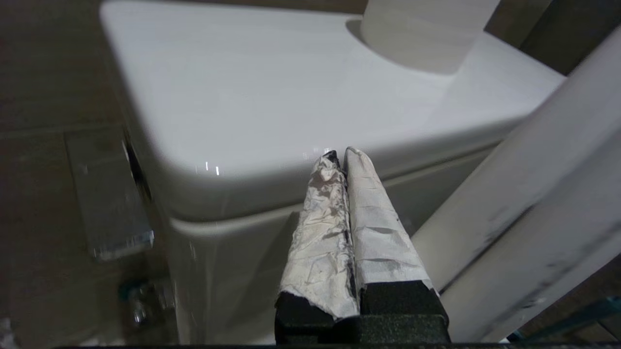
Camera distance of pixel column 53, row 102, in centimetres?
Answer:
29.6 centimetres
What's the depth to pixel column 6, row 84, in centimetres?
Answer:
26.6 centimetres
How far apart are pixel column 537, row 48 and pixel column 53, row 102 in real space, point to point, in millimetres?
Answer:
758 millimetres
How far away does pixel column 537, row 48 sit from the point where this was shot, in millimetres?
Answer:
599 millimetres
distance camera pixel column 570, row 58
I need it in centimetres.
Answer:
57.2 centimetres
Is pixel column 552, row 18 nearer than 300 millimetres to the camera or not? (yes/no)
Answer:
no
